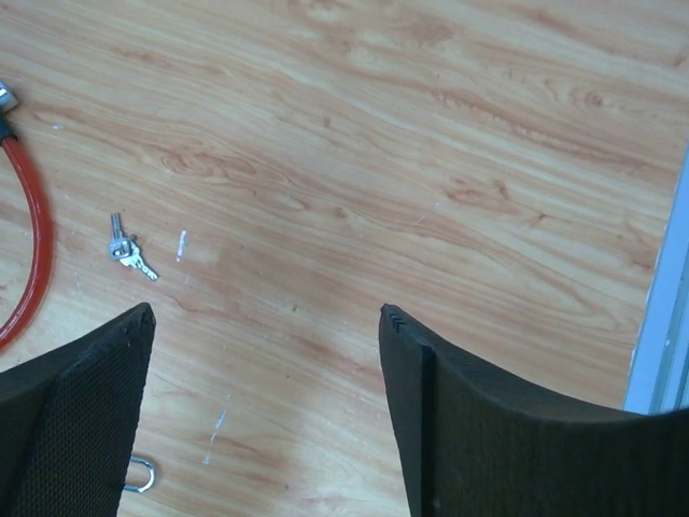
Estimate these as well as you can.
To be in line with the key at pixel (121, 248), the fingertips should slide 5.2 inches to the left.
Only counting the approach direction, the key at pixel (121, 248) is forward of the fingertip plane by 6.7 inches.
